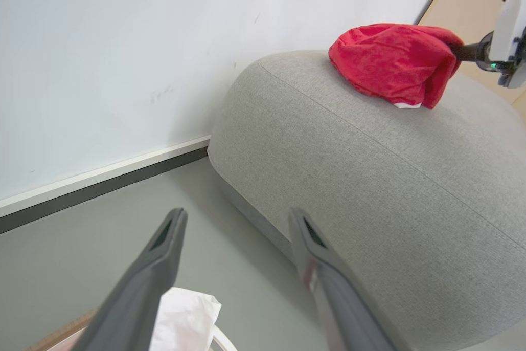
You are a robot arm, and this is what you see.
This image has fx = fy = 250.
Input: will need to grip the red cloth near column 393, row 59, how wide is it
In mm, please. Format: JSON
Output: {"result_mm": 101}
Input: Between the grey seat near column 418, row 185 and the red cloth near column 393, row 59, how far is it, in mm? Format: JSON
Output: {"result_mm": 179}
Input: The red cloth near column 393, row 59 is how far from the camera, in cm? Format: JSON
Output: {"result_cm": 34.2}
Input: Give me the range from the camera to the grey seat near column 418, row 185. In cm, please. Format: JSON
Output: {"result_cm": 31.0}
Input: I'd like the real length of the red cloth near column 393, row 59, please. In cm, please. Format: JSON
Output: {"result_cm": 17.7}
